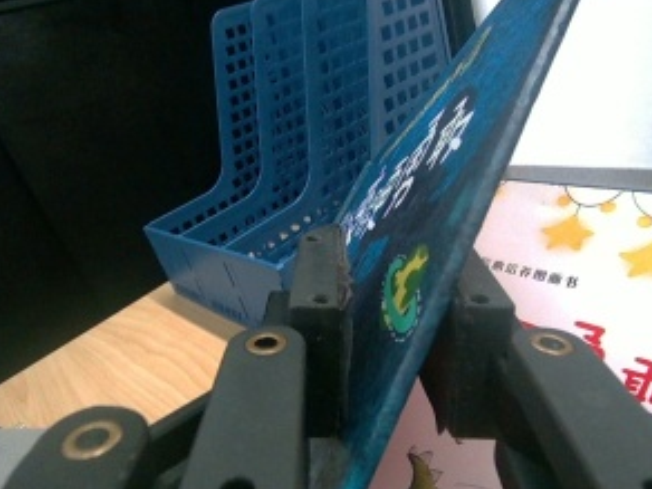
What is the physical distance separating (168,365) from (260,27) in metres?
0.346

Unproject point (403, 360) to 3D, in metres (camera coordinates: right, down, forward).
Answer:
(0.012, 0.018, 0.074)

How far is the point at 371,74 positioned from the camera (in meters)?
0.396

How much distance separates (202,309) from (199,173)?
0.858m

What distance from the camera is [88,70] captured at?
1103 mm

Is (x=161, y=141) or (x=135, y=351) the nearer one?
(x=135, y=351)

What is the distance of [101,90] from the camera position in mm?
1126

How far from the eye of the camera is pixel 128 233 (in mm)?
1218

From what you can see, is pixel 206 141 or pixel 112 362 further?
pixel 206 141

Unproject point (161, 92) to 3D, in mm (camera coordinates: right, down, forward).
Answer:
(-408, -379, 1212)

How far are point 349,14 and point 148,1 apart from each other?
89.4 cm

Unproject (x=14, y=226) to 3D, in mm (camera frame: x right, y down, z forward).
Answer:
(-673, -39, 1060)

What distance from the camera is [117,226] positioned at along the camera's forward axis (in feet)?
3.926

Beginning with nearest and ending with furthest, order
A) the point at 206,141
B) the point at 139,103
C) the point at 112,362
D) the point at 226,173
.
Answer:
the point at 112,362 → the point at 226,173 → the point at 139,103 → the point at 206,141

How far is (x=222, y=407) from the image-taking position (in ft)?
0.194

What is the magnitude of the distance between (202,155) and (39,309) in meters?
0.537

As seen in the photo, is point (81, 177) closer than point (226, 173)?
No

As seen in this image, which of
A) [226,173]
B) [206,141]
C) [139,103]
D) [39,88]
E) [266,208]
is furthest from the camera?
[206,141]

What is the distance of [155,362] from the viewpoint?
45.7 centimetres

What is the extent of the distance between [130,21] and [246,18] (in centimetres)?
72.2

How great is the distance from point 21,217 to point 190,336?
31.65 inches

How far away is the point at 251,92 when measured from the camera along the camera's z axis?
0.588m

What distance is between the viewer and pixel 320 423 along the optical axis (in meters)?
0.082
